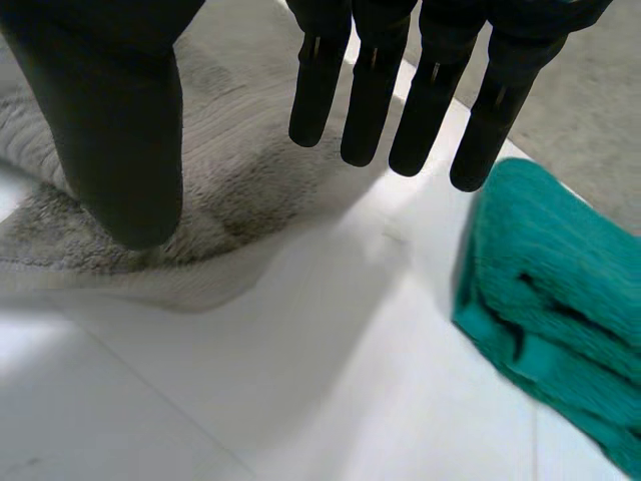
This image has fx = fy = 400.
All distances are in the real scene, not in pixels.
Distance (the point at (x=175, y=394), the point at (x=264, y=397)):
1.2 inches
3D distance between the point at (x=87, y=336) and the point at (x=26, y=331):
0.6 inches
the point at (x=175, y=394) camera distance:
4.9 inches
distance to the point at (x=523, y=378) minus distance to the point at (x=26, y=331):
3.1 inches
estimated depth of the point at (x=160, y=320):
5.4 inches
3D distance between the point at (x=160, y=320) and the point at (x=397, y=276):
4.9 inches
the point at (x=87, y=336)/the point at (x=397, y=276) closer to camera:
the point at (x=87, y=336)
